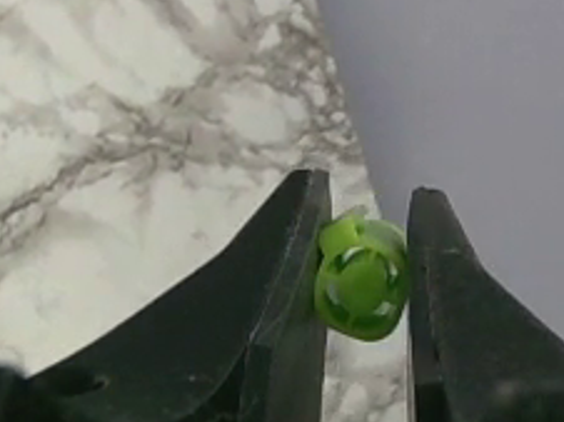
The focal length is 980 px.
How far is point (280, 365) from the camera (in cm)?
9.2
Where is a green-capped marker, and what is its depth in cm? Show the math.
Position in the image: (363, 275)
Edge pixels: (356, 339), (369, 220)
Span in pixels = √((369 − 356)² + (339 − 220)²) = 120 px
Actual span ≈ 1.6 cm
Depth = focal length × actual span ÷ span in pixels = 980 × 1.6 ÷ 120 = 13.1 cm
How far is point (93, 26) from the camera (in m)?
0.654
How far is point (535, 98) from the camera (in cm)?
86.5
